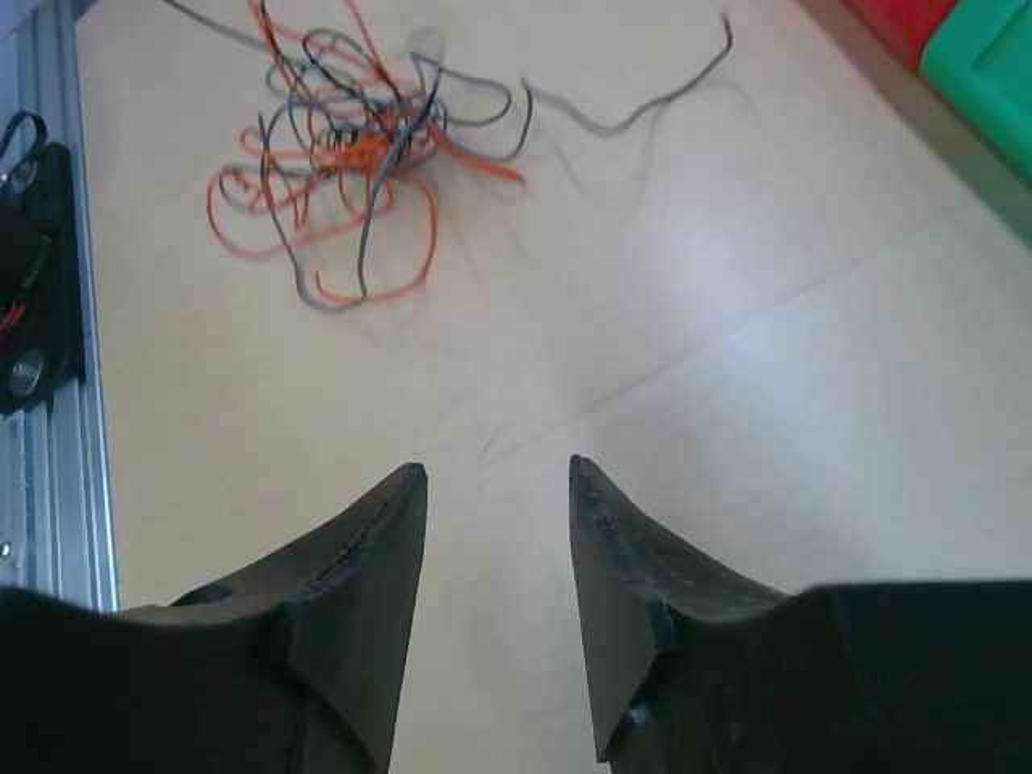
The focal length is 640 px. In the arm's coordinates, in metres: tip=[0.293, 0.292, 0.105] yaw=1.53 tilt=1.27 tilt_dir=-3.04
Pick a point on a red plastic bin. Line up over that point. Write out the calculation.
Red plastic bin: pixel (905, 23)
Spot straight below the gripper: (599, 524)
Offset right in the picture ≈ 0.115 m
Offset up in the picture ≈ 0.131 m
Picture right, in the arm's axes = (cos(yaw), sin(yaw)) = (cos(1.53), sin(1.53)) = (0.041, 0.999)
Picture up, in the arm's axes = (-sin(yaw), cos(yaw)) = (-0.999, 0.041)
Move = offset right * picture right + offset up * picture up = 0.115 * (0.041, 0.999) + 0.131 * (-0.999, 0.041) = (-0.126, 0.120) m
Target = tip + move = (0.293, 0.292) + (-0.126, 0.120) = (0.167, 0.412) m
Distance to move = sqrt((-0.126)^2 + 0.120^2) = 0.174 m
Lined up before moving (within 0.02 m)? 0.174 >= 0.02, so no
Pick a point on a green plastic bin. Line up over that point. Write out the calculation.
Green plastic bin: pixel (976, 57)
Spot straight below the gripper: (599, 524)
Offset right in the picture ≈ 0.126 m
Offset up in the picture ≈ 0.107 m
Picture right, in the arm's axes = (cos(yaw), sin(yaw)) = (cos(1.53), sin(1.53)) = (0.041, 0.999)
Picture up, in the arm's axes = (-sin(yaw), cos(yaw)) = (-0.999, 0.041)
Move = offset right * picture right + offset up * picture up = 0.126 * (0.041, 0.999) + 0.107 * (-0.999, 0.041) = (-0.102, 0.130) m
Target = tip + move = (0.293, 0.292) + (-0.102, 0.130) = (0.191, 0.422) m
Distance to move = sqrt((-0.102)^2 + 0.130^2) = 0.165 m
Lined up before moving (within 0.02 m)? 0.165 >= 0.02, so no
